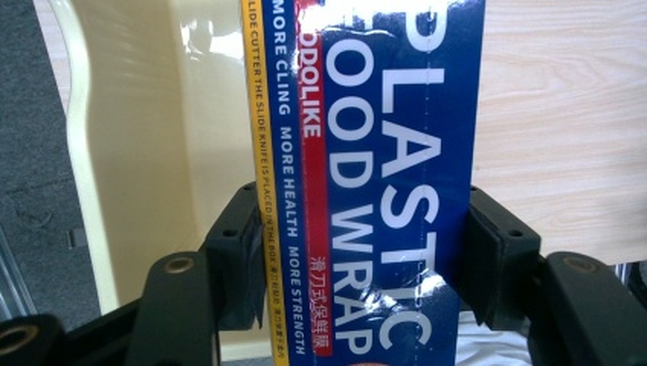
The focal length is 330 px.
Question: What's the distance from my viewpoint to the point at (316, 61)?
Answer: Approx. 0.073 m

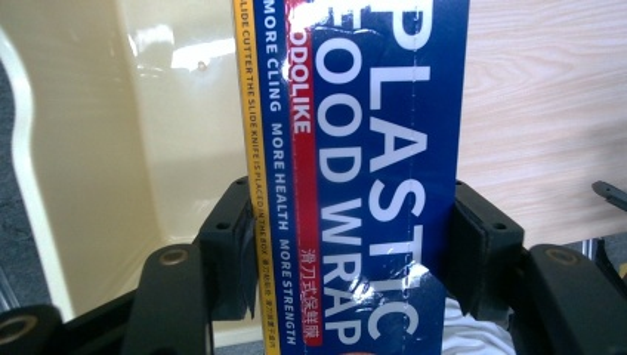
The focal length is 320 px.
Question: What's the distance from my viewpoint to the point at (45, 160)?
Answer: Approx. 0.195 m

